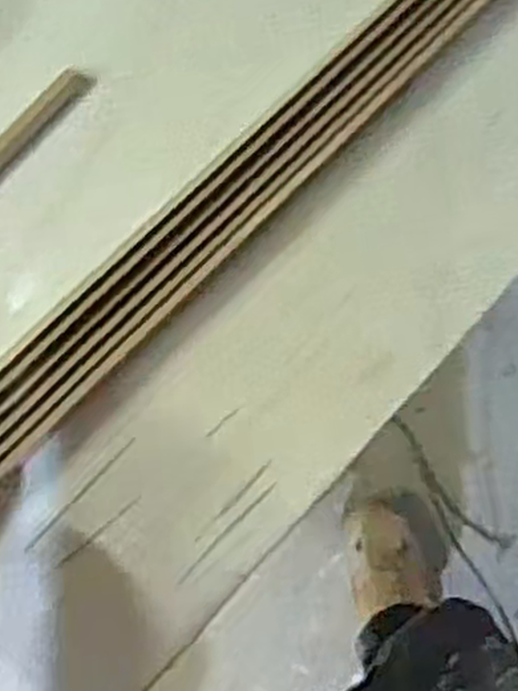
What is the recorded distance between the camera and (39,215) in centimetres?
58.4

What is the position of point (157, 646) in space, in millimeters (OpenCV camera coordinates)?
(-62, 176, 541)

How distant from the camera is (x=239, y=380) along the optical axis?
0.575 m

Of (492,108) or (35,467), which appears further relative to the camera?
(492,108)

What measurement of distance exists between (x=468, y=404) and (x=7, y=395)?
3.315ft

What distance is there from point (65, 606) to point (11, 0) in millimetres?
434

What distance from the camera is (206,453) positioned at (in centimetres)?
56.9

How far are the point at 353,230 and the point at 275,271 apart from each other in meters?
0.061

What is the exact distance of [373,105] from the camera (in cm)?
60.2

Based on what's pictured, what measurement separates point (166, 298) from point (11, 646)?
22.7 centimetres

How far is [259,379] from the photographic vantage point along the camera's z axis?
22.66 inches

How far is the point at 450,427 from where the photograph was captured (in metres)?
1.406

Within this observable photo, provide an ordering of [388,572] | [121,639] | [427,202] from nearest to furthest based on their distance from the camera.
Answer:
1. [121,639]
2. [427,202]
3. [388,572]

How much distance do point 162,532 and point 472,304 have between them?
25.1 centimetres

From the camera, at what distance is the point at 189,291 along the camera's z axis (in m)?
0.572

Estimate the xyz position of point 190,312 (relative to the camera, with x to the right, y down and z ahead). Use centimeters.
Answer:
(-4.6, -2.3, 57.4)

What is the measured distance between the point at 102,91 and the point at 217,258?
16.1cm

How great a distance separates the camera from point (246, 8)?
2.021 feet

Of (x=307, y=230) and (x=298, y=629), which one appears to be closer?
(x=307, y=230)

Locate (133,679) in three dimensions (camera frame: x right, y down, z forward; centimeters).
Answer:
(-7.5, 19.4, 53.7)

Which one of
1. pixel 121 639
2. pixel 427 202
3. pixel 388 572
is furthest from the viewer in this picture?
pixel 388 572

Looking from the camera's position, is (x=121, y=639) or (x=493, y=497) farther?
(x=493, y=497)

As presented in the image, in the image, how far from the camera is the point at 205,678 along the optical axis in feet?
4.241
